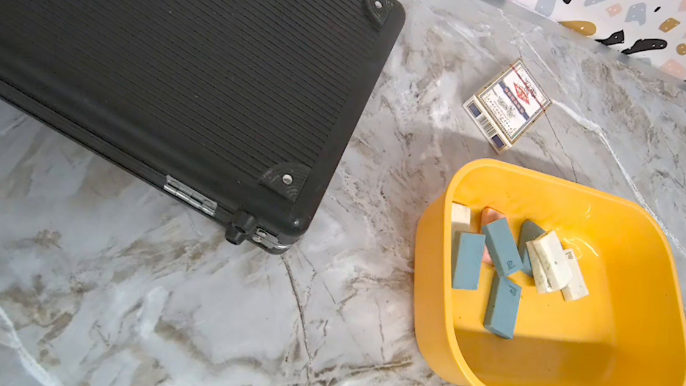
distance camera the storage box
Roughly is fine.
372 millimeters

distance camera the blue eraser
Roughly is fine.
346 millimeters

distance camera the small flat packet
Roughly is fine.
404 millimeters

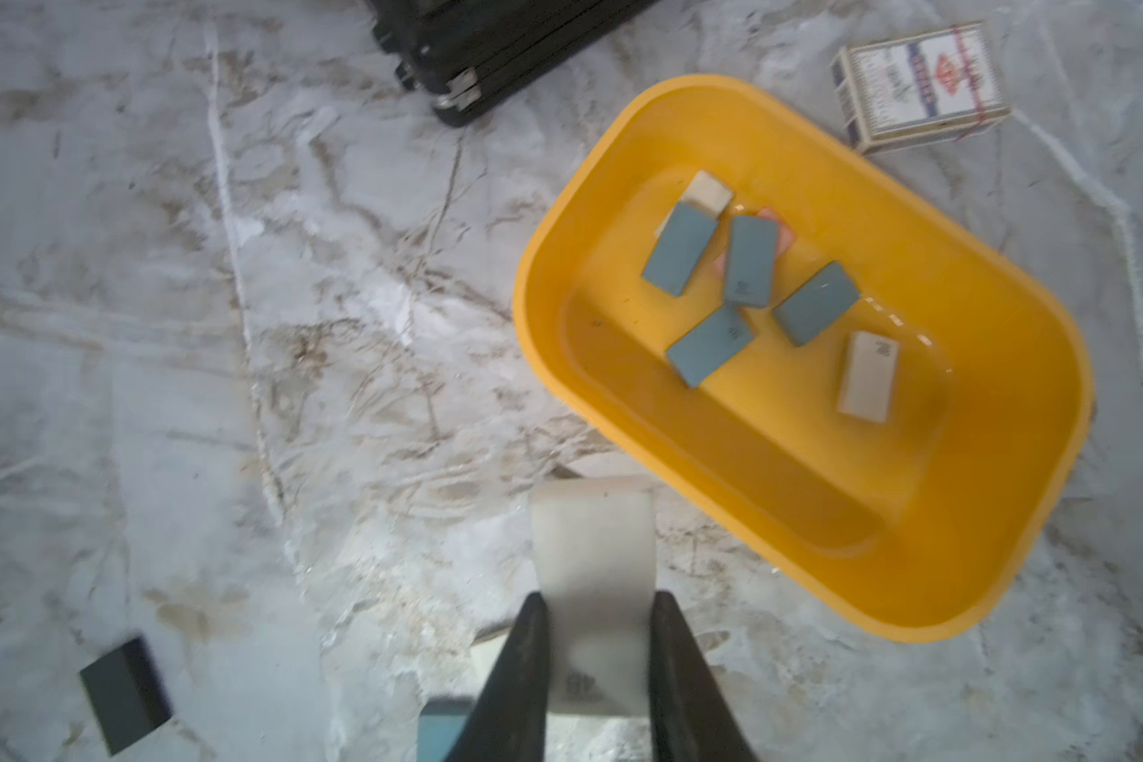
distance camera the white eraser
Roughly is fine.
86 millimeters

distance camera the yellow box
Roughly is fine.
247 millimeters

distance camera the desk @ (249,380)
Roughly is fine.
256 millimeters

